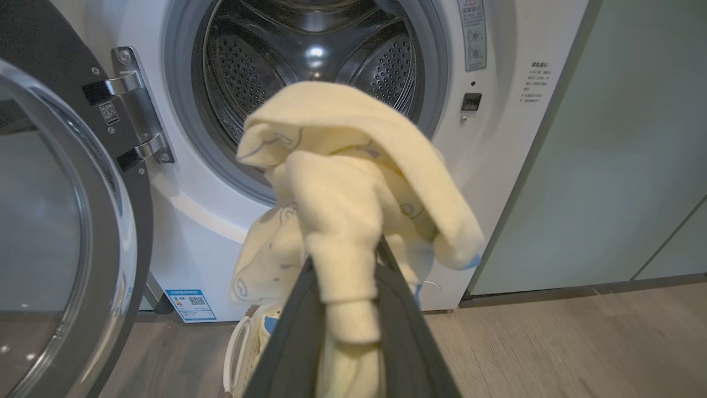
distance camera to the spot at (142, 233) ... 319 mm.
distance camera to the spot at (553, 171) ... 395 mm.
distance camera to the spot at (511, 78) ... 310 mm.
